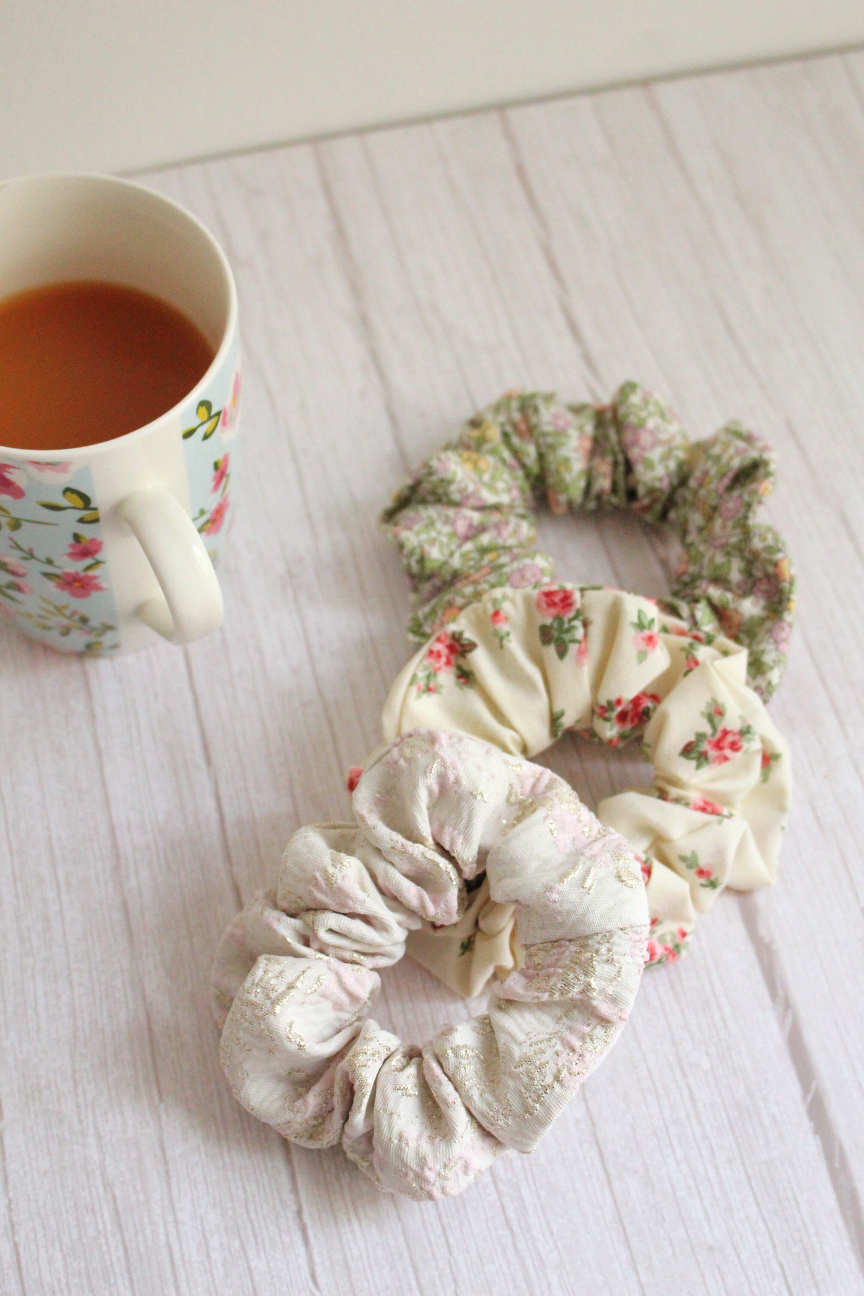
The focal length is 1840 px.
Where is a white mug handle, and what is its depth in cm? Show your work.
Pixel: (174, 567)
Edge pixels: (146, 486), (197, 638)
Size in pixels = √((197 - 146)² + (638 - 486)²) = 160 px
Actual size ≈ 4.2 cm
Distance = focal length × actual size / size in pixels = 1840 × 4.2 / 160 = 48.3 cm
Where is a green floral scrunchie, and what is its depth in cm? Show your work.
Pixel: (596, 472)
Edge pixels: (409, 483), (782, 542)
Size in pixels = √((782 - 409)² + (542 - 483)²) = 378 px
Actual size ≈ 12.2 cm
Distance = focal length × actual size / size in pixels = 1840 × 12.2 / 378 = 59.4 cm
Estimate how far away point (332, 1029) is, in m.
0.501
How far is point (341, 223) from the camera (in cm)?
66.5
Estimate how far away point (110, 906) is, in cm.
54.6
